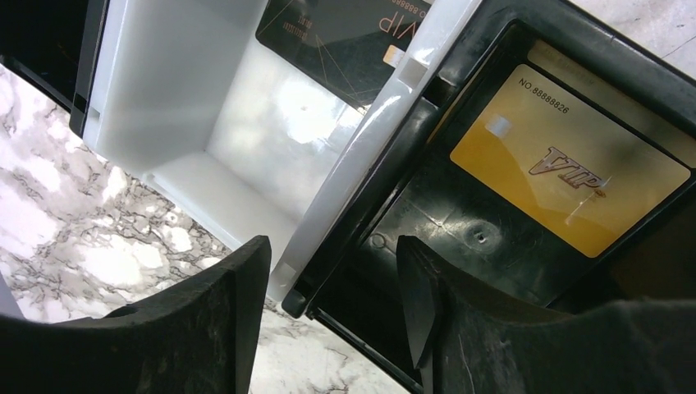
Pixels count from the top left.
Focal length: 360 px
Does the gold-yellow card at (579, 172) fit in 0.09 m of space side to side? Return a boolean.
True
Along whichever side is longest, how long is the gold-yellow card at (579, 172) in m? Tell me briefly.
It comes to about 0.085 m.
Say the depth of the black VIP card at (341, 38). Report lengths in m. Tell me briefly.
Roughly 0.181 m.
